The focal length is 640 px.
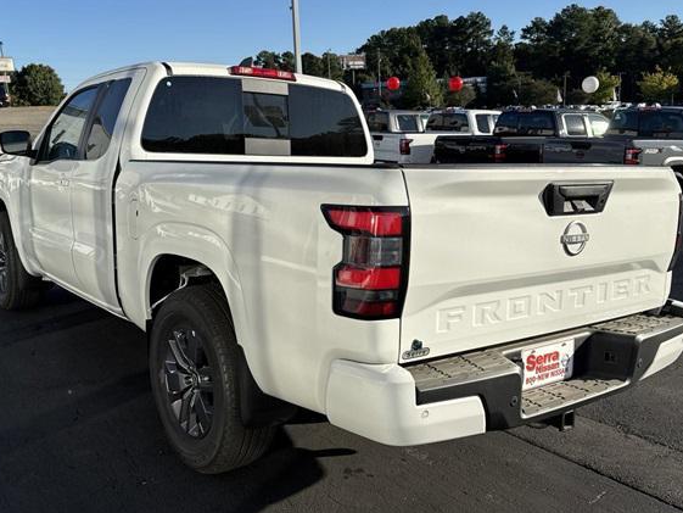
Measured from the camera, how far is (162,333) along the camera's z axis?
10.6 ft

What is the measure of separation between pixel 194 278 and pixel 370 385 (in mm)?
1377

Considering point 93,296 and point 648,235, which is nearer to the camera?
point 648,235

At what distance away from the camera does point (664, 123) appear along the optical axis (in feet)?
39.2

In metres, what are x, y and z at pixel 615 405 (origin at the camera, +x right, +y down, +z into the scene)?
(1.67, 0.91, 3.95)

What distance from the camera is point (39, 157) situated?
4813mm

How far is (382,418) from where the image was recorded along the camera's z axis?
2201mm

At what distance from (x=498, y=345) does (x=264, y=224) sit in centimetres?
106

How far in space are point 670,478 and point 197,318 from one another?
237 cm

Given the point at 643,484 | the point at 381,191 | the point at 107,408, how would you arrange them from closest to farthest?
the point at 381,191
the point at 643,484
the point at 107,408

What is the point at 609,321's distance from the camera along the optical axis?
305 cm

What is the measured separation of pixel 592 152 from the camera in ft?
36.0

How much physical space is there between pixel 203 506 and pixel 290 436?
770 mm

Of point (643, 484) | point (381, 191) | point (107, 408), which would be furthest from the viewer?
point (107, 408)

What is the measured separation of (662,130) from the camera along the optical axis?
11.9m

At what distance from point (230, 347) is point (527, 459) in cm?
163

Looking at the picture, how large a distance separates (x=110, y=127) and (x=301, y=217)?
2.06m

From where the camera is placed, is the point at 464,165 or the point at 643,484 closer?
the point at 464,165

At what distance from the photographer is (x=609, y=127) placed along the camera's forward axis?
522 inches

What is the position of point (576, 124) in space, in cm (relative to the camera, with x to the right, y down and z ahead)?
(488, -273, 1338)

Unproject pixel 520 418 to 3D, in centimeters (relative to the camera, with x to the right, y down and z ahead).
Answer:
(68, 62, 247)

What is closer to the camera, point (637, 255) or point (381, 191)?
point (381, 191)

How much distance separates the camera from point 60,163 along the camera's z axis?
14.2 feet
